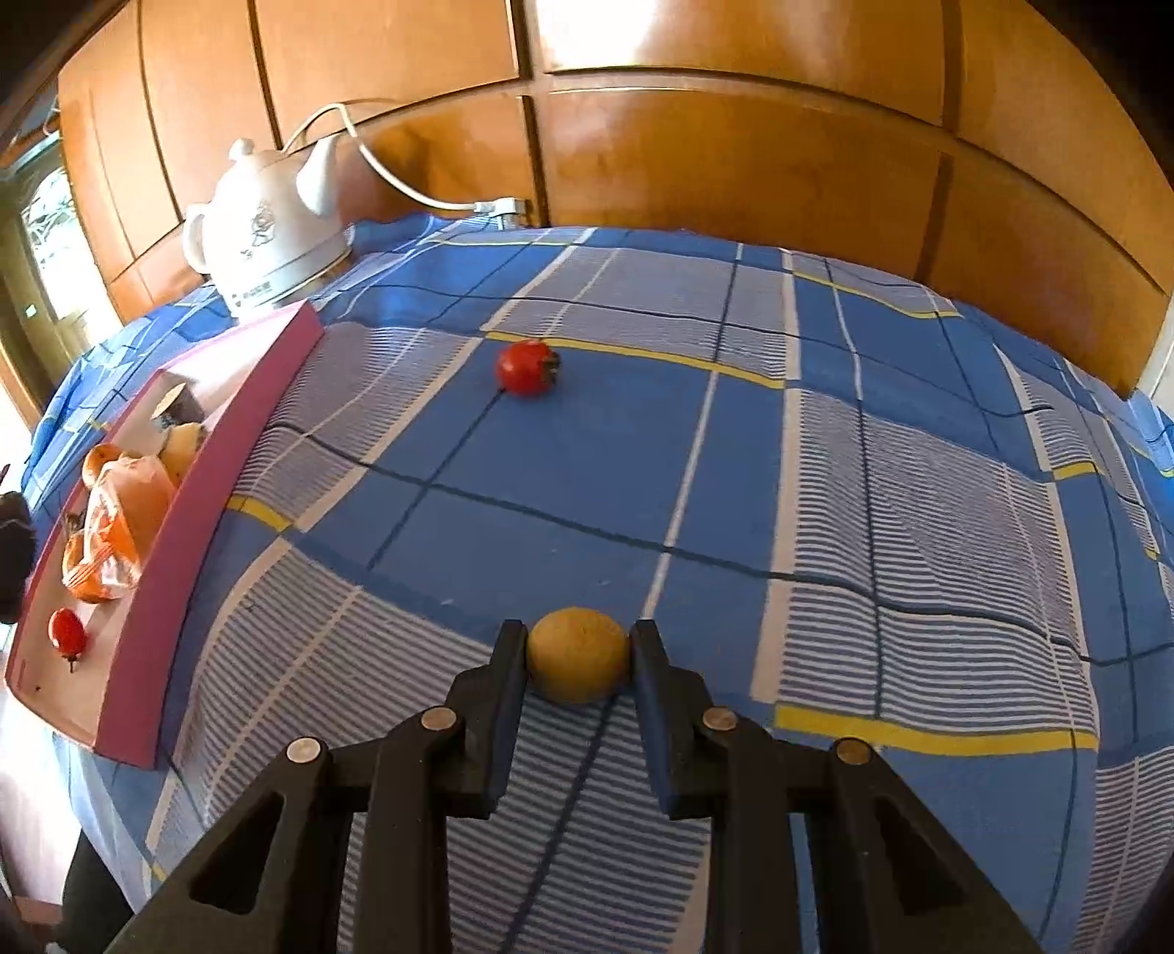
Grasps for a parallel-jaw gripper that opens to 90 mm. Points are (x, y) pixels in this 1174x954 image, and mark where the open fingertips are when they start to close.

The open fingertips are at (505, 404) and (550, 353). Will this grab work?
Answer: Yes

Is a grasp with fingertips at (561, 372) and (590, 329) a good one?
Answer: No

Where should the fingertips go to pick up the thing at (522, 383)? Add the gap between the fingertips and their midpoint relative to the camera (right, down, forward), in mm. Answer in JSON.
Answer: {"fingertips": [[473, 368], [596, 387]], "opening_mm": 66, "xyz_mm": [-22, -64, 205]}

